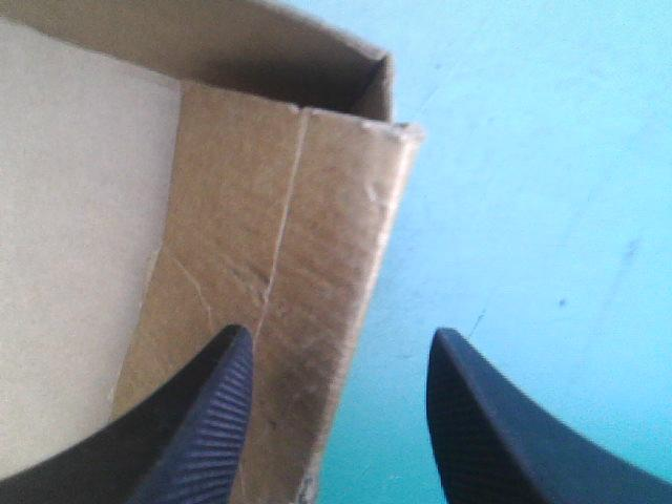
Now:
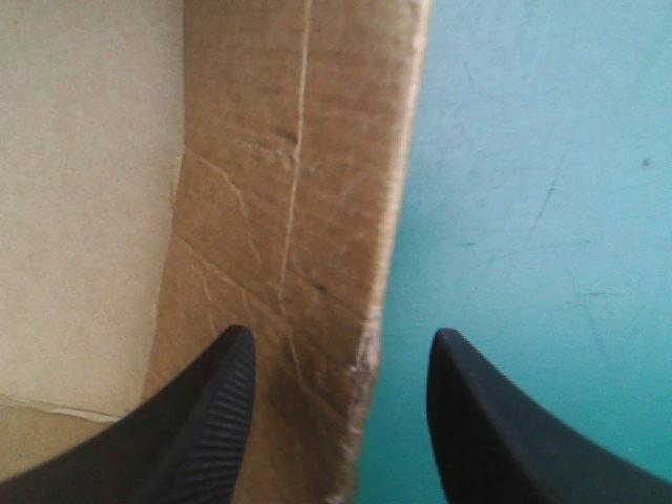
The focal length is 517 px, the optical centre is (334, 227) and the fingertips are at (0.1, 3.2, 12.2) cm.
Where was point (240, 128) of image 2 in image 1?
[218, 251]
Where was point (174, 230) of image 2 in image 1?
[141, 320]
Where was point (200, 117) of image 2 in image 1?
[181, 223]
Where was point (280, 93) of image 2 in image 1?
[259, 236]
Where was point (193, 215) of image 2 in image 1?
[161, 313]
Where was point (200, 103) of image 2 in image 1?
[183, 211]
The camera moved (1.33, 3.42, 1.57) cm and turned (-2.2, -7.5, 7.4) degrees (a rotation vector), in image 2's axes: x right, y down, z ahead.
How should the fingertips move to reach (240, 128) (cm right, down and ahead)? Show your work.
Match in image 1: (218, 251)
Lens distortion: small
Corrected for the turn = (218, 251) rotated by (2.2, 7.5, -7.4) degrees = (290, 241)
Disparity in y = 241 - 128 = 113 px
Pixels from centre = 241 - 227 = 14 px
Depth = (focal length * move down - pixels from centre * move ahead) / disparity = (517 * 3.42 - 14 * 1.57) / 113 = (1768.14 - 21.98) / 113 = 1746.16 / 113 = 15.5 cm
Right of the camera = (x - centre x) * depth / focal length = (240 - 334) * 15.5 / 517 = -2.8 cm
Down from the camera = (y - centre y) * depth / focal length = (128 - 227) * 15.5 / 517 = -3.0 cm
Offset = (right, down, depth) - fingertips = (-2.8, -3.0, 15.5) - (0.1, 3.2, 12.2) = (-2.9, -6.2, 3.3) cm
Would closing now pinch that exact spot? no
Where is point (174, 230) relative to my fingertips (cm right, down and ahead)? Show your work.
Match in image 1: (141, 320)
Lens distortion: small
Corrected for the turn = (141, 320) rotated by (2.2, 7.5, -7.4) degrees = (227, 315)
Disparity in y = 315 - 230 = 85 px
Pixels from centre = 315 - 227 = 88 px
Depth = (focal length * move down - pixels from centre * move ahead) / disparity = (517 * 3.42 - 88 * 1.57) / 85 = (1768.14 - 138.16) / 85 = 1629.98 / 85 = 19.2 cm
Right of the camera = (x - centre x) * depth / focal length = (174 - 334) * 19.2 / 517 = -5.9 cm
Down from the camera = (y - centre y) * depth / focal length = (230 - 227) * 19.2 / 517 = 0.1 cm
Offset = (right, down, depth) - fingertips = (-5.9, 0.1, 19.2) - (0.1, 3.2, 12.2) = (-6.0, -3.1, 7.0) cm
Would closing now pinch that exact spot? no
